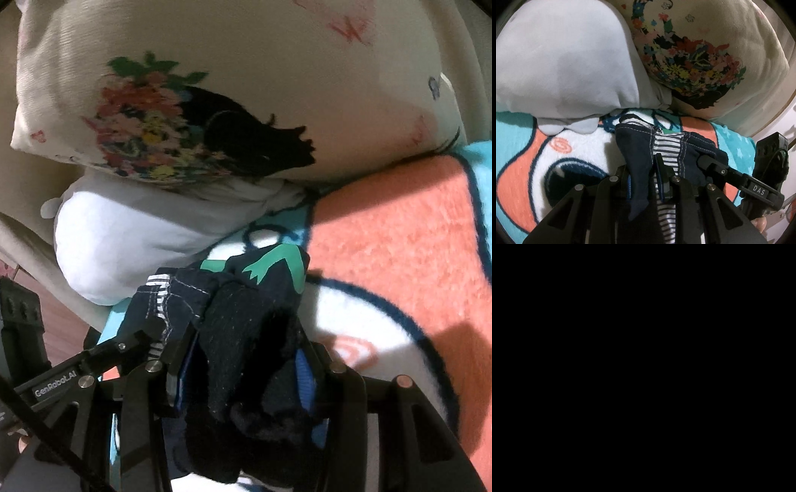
Input: What's the spatial distance between the white pillow at (567, 62) and pixel (715, 139)? [m] Return JSON.
Output: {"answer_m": 0.336}
Input: I'm trying to figure out if pixel (694, 163) or the pants at (635, 148) is closer to the camera. Which? Return JSON.
Output: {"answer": "pants at (635, 148)"}
Input: For the log: distance between the pants at (635, 148) and pixel (572, 124)? [m] Return JSON.
Output: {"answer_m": 0.102}
